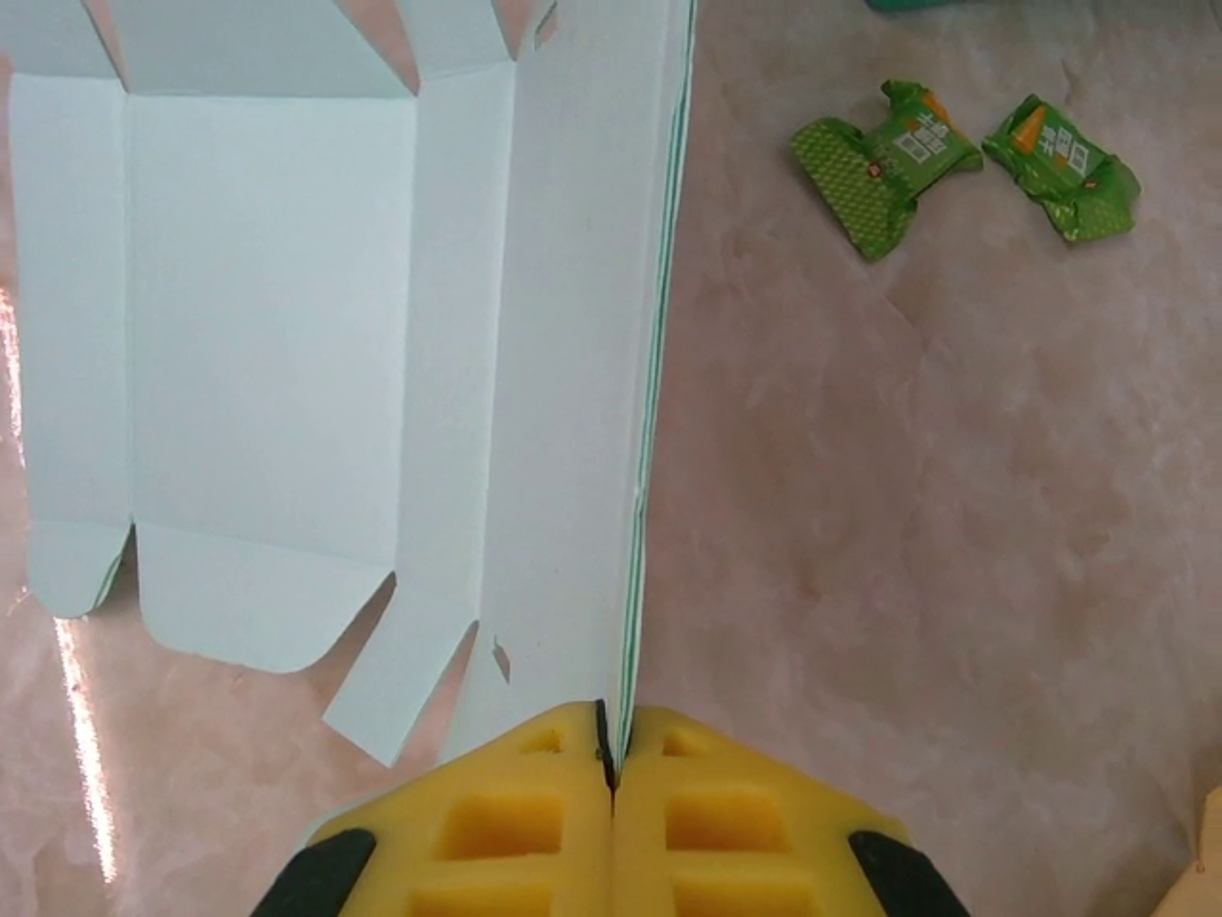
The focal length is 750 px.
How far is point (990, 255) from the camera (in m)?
0.36
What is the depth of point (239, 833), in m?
0.26
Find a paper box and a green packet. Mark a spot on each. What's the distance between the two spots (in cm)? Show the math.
Paper box: at (340, 314), depth ≈ 22.2 cm
Green packet: at (871, 176), depth ≈ 34.5 cm
Gap in the image plane ≈ 21.9 cm
Depth gap = 34.5 − 22.2 = 12.3 cm
Distance = √(gap in the image plane² + depth gap²) = √(21.9² + 12.3²) = 25.1 cm
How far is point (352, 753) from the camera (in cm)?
27.0
